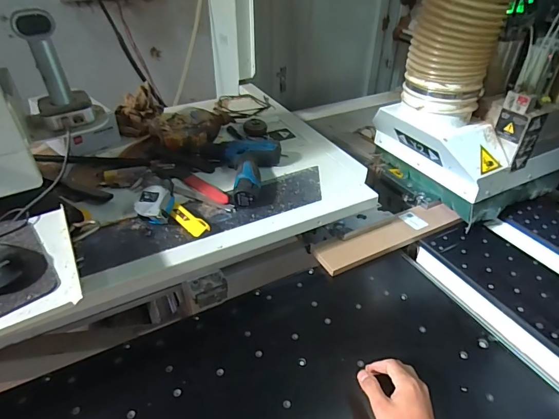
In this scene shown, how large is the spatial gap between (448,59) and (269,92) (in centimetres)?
89.6

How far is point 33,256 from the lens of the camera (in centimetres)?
49.5

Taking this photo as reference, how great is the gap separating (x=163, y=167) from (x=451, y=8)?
655 mm

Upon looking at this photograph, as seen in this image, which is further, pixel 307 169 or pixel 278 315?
pixel 307 169

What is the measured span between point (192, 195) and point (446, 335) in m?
0.546

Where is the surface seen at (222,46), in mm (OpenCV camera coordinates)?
(-191, -549, 1285)

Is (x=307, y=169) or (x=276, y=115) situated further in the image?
(x=276, y=115)

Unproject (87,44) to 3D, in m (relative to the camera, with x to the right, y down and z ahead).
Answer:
(-0.970, -0.833, 1.924)

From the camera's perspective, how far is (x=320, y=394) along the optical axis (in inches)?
23.41

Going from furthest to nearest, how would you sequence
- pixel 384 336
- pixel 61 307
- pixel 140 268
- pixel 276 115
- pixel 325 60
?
pixel 325 60, pixel 276 115, pixel 384 336, pixel 140 268, pixel 61 307

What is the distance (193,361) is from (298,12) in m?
1.320

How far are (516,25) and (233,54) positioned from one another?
31.26 inches

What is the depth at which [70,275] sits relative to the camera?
480mm

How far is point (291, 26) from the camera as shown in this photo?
4.848 feet

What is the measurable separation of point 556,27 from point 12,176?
988 millimetres

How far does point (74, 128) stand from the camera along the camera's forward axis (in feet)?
1.935

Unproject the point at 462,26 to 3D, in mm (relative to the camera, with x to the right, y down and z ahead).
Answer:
(337, -337, 704)

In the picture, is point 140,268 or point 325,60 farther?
point 325,60

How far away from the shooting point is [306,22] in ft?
4.939

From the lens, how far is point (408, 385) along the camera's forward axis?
0.529 meters

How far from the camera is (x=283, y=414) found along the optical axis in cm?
56.9

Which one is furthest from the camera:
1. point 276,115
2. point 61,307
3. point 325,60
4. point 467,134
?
point 325,60

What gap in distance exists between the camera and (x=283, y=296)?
75.2cm
